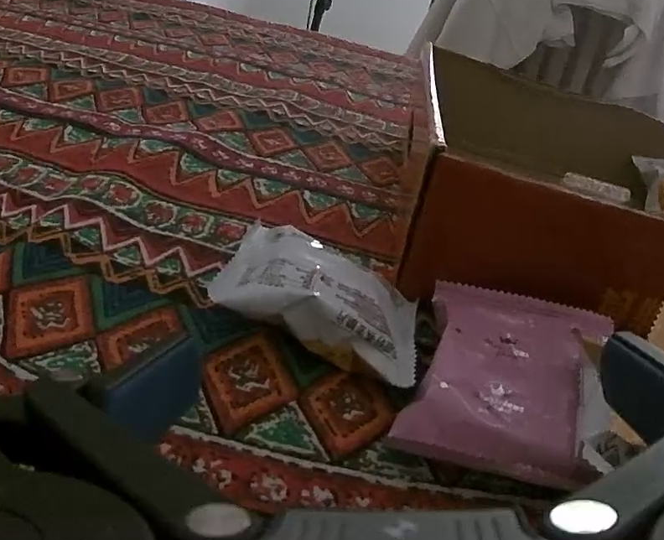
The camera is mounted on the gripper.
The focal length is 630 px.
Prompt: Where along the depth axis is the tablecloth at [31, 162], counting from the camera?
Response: approx. 29.2 cm

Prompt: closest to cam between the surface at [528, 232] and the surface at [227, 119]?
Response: the surface at [528, 232]

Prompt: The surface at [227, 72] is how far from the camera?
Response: approx. 48.5 cm

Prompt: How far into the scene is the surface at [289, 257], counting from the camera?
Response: approx. 22.8 cm

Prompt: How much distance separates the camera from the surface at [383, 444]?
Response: approx. 19.9 cm

